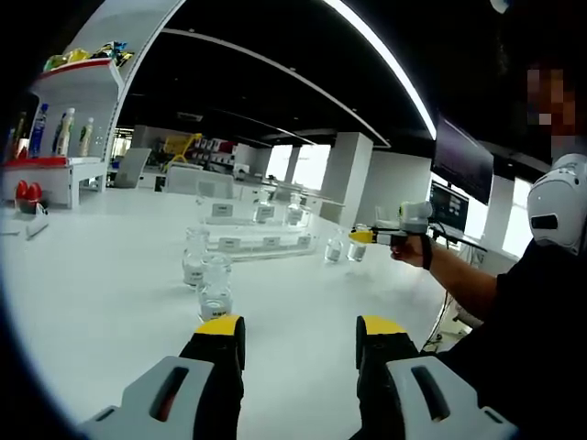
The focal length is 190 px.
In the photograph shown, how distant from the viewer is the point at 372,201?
5110 millimetres

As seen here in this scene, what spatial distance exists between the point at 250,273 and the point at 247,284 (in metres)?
0.045

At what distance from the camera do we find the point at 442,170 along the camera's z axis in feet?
2.459

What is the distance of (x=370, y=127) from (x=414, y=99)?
6.398 ft

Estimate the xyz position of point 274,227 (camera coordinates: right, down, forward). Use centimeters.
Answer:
(-6.4, 1.2, 49.6)

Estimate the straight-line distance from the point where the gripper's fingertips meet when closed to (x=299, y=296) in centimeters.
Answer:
21.5

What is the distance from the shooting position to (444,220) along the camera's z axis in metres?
0.872

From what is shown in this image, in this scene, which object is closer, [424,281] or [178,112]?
[424,281]

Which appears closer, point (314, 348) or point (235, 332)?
point (235, 332)

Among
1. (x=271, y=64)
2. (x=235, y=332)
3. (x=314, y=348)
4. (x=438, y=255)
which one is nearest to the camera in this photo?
(x=235, y=332)

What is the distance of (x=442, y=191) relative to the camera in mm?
871

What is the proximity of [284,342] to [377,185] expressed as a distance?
17.784 feet

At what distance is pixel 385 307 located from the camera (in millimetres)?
335

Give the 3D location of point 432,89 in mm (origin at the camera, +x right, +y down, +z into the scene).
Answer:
(1888, -1903, 1759)

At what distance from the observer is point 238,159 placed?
5.292m

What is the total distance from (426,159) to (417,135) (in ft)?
3.264

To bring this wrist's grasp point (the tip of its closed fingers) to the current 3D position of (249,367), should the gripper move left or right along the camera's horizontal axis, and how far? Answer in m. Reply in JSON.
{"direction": "left", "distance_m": 0.050}

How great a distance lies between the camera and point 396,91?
2.290 meters

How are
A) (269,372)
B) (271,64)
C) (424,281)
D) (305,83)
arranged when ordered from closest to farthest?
(269,372) < (424,281) < (271,64) < (305,83)

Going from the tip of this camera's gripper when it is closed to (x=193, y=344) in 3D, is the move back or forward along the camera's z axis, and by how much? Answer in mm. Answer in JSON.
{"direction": "back", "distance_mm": 58}

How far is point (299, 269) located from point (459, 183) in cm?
98.0

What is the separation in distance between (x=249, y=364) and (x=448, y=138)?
115.3 centimetres

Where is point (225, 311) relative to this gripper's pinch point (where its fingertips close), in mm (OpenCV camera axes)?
(-84, 52, 73)

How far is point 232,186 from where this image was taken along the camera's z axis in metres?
1.228

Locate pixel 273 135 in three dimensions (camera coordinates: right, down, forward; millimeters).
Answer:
(-759, -2575, 5235)

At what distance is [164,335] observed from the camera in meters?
0.153

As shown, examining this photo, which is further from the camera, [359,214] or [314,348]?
[359,214]
